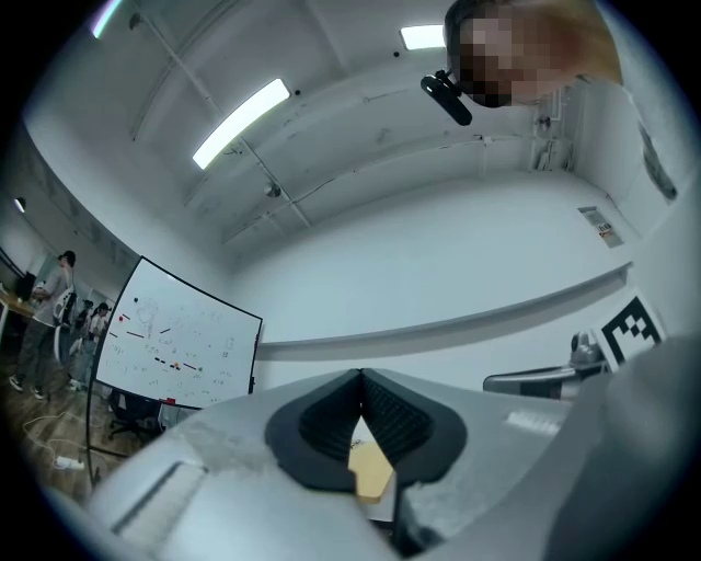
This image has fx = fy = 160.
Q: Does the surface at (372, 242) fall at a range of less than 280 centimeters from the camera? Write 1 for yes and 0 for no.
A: 1
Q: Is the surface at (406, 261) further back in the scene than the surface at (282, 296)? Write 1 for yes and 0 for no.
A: 0
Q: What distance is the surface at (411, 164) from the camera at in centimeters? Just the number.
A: 148
